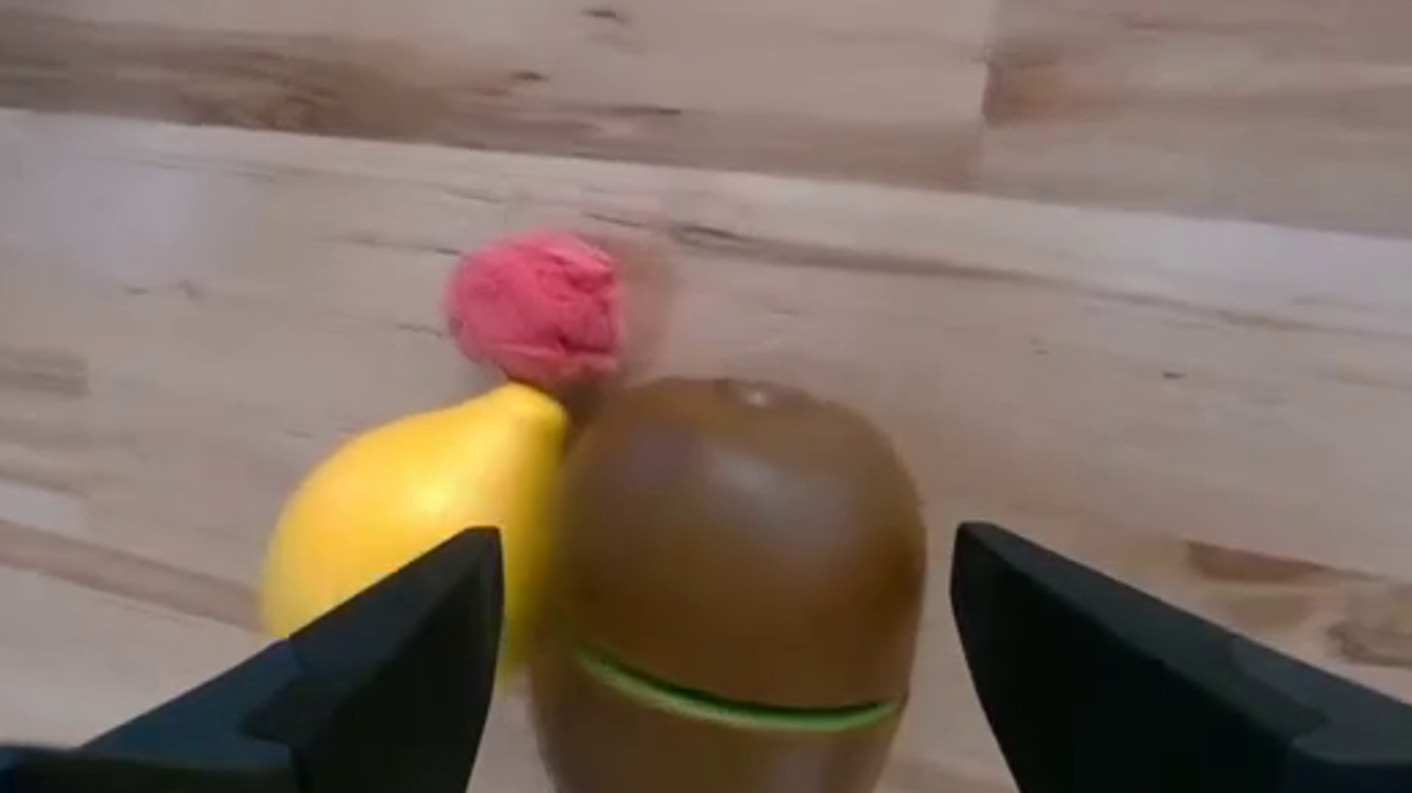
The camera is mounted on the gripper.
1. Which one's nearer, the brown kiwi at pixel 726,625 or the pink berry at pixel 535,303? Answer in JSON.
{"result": "brown kiwi"}
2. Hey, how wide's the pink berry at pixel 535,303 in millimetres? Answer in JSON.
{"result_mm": 26}
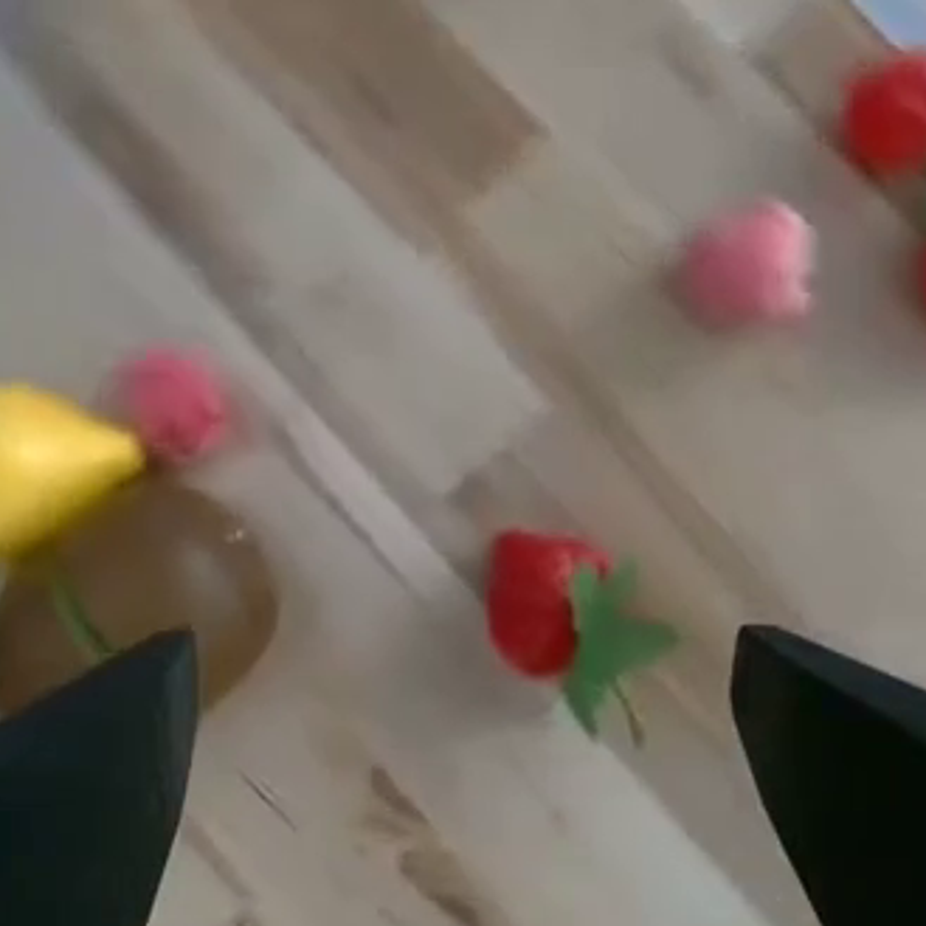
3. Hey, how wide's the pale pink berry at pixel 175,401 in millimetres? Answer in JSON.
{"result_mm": 23}
